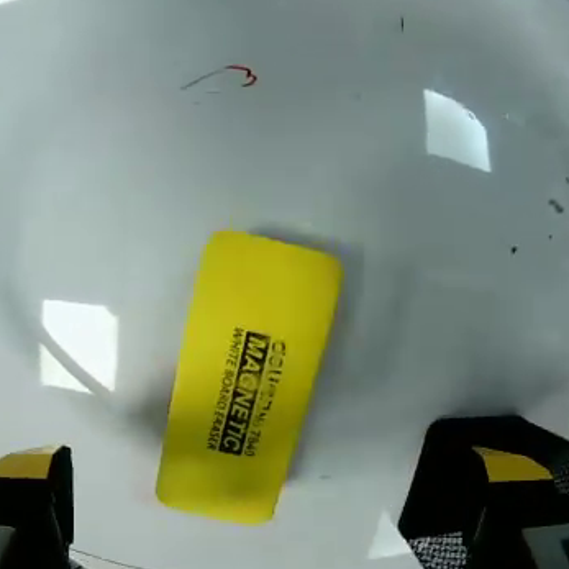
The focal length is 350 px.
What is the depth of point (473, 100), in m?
0.148
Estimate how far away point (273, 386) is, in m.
0.117
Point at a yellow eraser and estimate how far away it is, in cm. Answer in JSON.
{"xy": [264, 292], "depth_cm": 11.6}
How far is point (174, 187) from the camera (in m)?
0.140
